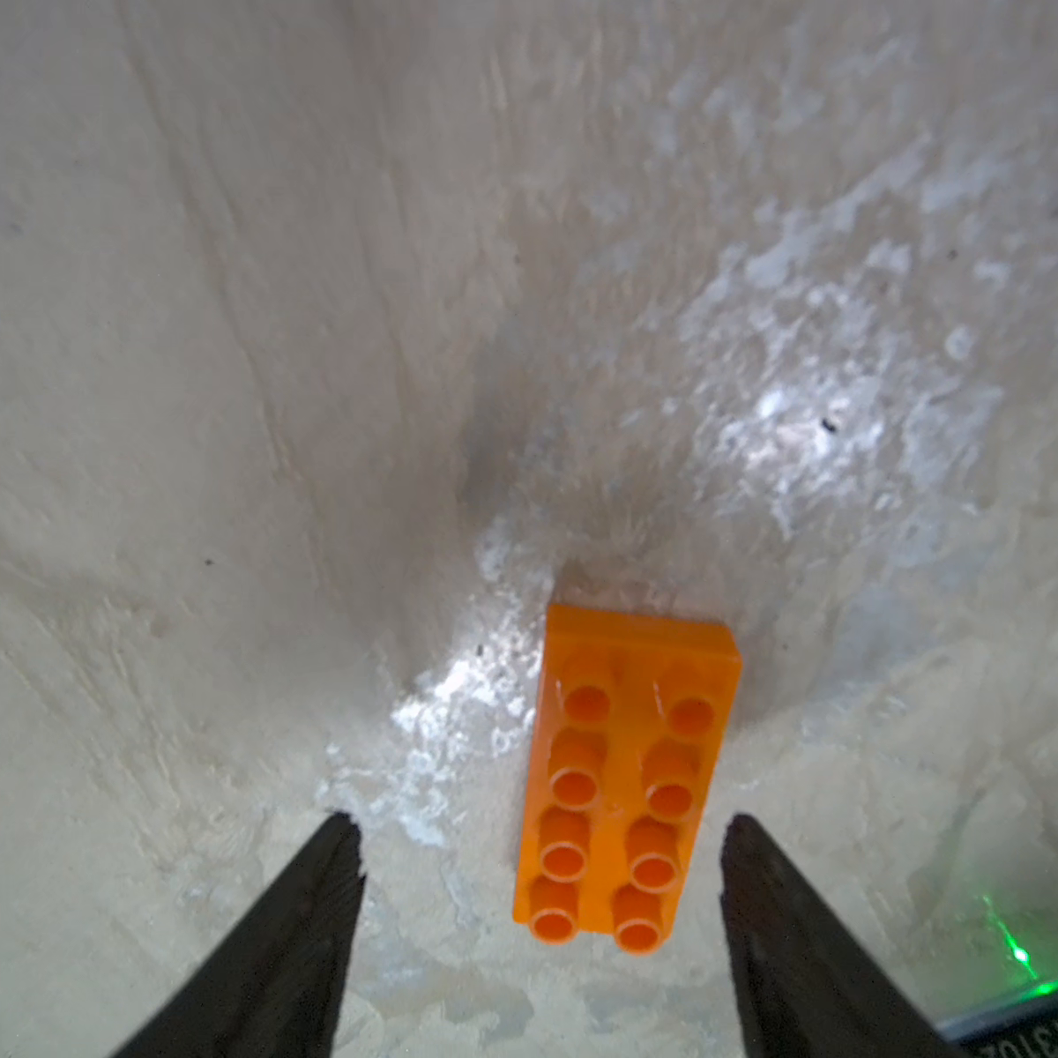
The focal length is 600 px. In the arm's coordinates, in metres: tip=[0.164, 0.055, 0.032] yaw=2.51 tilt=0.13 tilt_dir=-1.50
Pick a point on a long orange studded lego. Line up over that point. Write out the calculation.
Long orange studded lego: pixel (636, 677)
Going straight down, the gripper lands at: (539, 801)
Gap right in the picture ≈ 0.016 m
Gap up in the picture ≈ 0.026 m
Picture right, in the arm's axes = (cos(yaw), sin(yaw)) = (cos(2.51), sin(2.51)) = (-0.807, 0.590)
Picture up, in the arm's axes = (-sin(yaw), cos(yaw)) = (-0.590, -0.807)
Move = gap right × picture right + gap up × picture up = 0.016 × (-0.807, 0.590) + 0.026 × (-0.590, -0.807) = (-0.028, -0.012) m
New position = tip + move = (0.164, 0.055) + (-0.028, -0.012) = (0.136, 0.043) m
Distance to move = √((-0.028)² + (-0.012)²) = 0.030 m
Already lined up (within 0.02 m)? 0.030 ≥ 0.02, so no
